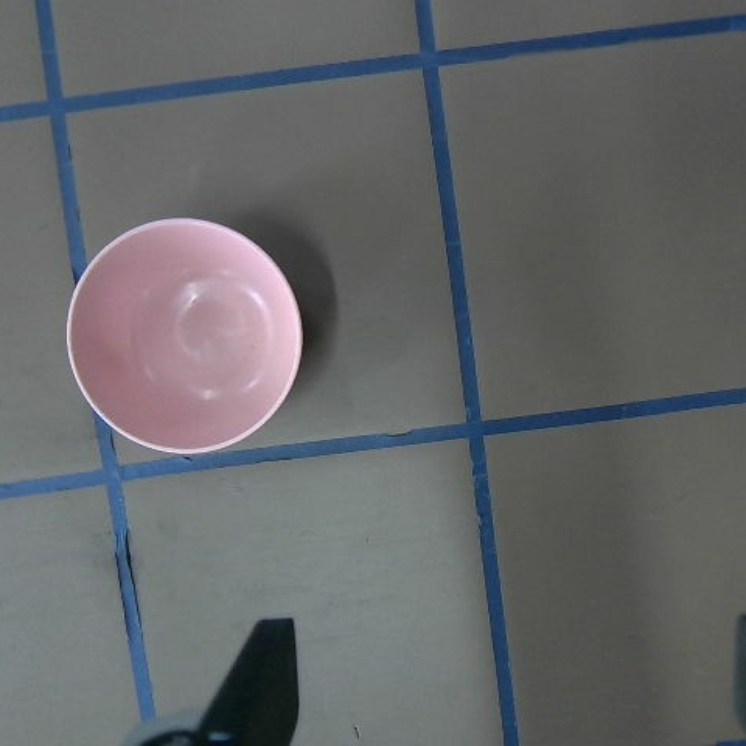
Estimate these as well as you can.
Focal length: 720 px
how far left or right do the fingers have to go to be in line with the pink bowl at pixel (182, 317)
Answer:
Left 18.6 cm
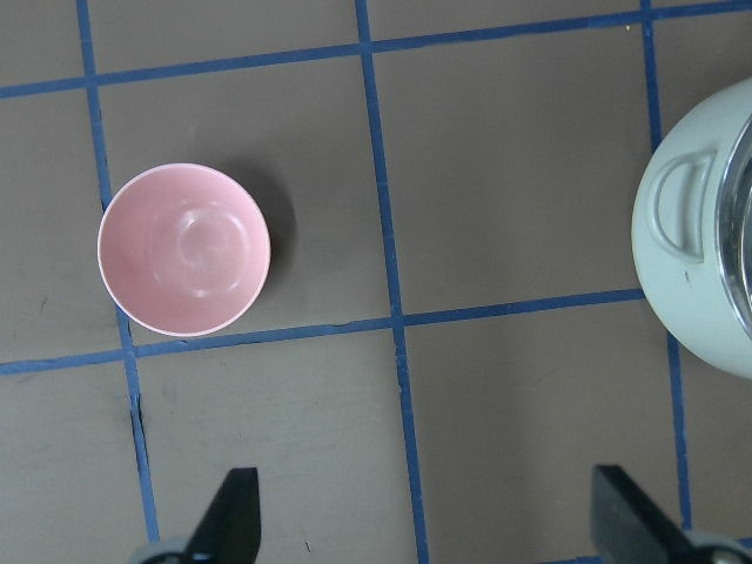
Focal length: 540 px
how far left or right do the fingers have to go to be in line with the pink bowl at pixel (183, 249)
Answer:
Left 18.1 cm
